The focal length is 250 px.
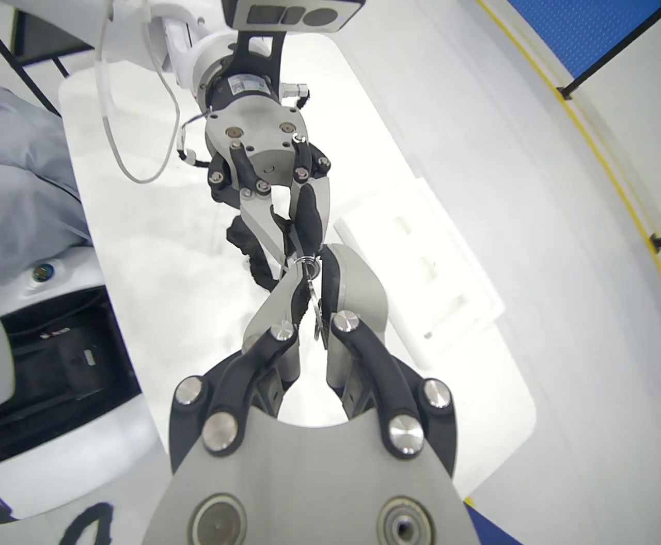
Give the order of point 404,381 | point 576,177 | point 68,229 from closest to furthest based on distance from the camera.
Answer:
point 404,381, point 68,229, point 576,177

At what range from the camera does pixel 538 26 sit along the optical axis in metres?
2.014

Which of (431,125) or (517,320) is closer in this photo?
(517,320)

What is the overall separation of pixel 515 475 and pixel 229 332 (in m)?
1.480

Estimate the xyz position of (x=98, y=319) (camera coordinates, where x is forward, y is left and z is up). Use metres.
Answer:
(0.625, 0.588, -0.147)

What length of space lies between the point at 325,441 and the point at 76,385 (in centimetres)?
83.9

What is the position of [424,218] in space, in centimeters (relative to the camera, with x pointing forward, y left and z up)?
(47.9, -20.0, 8.8)

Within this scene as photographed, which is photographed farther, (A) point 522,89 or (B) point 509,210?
(A) point 522,89

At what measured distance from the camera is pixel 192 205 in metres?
0.418

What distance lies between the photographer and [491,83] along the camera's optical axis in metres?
1.691

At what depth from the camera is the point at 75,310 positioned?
0.580m

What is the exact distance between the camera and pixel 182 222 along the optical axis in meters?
0.408

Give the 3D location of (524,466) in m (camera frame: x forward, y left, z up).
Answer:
(1.033, -0.942, -0.944)

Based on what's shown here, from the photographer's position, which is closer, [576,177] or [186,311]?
[186,311]

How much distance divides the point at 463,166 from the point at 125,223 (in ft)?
5.228

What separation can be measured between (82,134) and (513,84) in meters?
2.625

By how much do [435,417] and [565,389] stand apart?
1.785 metres

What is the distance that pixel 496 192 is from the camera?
1.402 meters

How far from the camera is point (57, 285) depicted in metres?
0.551

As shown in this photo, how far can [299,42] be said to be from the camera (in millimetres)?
557

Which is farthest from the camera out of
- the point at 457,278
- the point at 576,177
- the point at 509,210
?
the point at 576,177

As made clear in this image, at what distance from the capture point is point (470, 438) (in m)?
0.423

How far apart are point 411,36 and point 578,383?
2384mm
